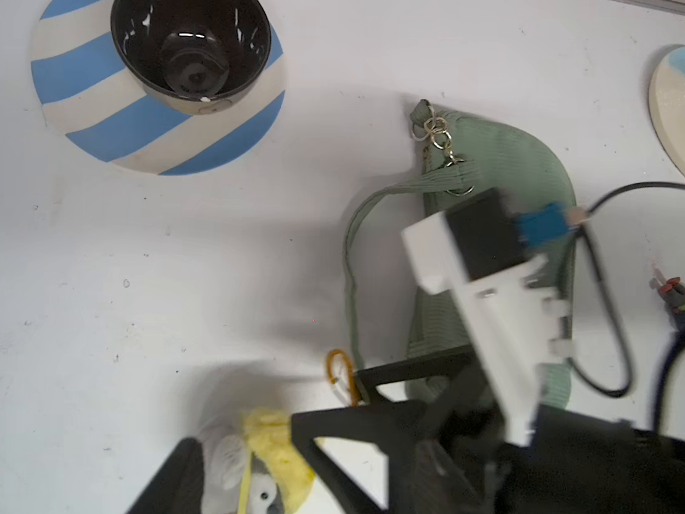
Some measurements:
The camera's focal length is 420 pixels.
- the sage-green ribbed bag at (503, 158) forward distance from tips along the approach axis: 338 mm.
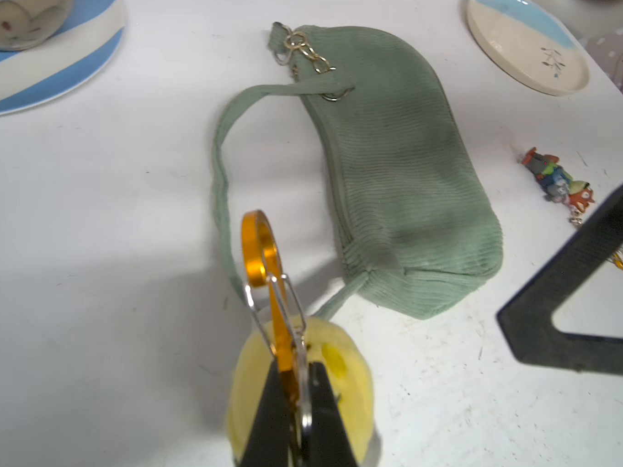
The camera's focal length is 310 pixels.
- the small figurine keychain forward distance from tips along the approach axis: 229 mm.
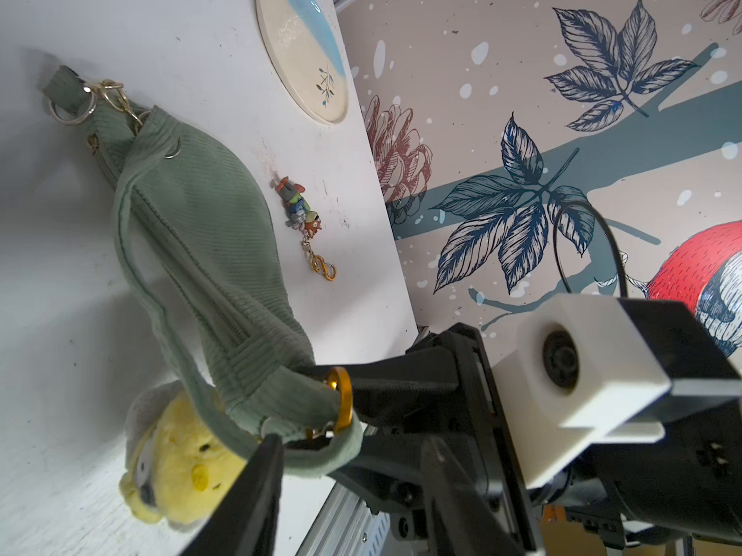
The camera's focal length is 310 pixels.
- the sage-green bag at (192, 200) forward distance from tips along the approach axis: 183 mm.
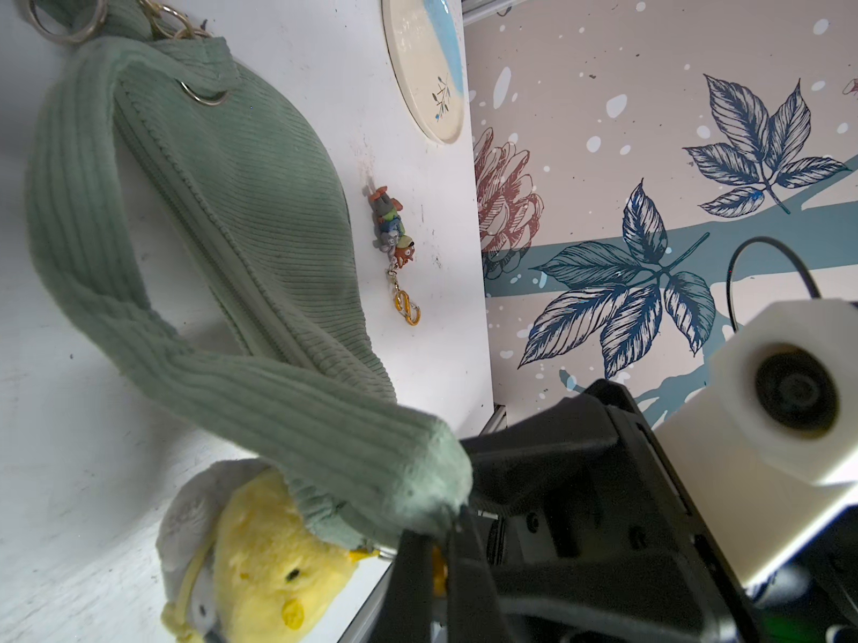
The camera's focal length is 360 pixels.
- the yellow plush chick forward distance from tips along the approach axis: 14 mm.
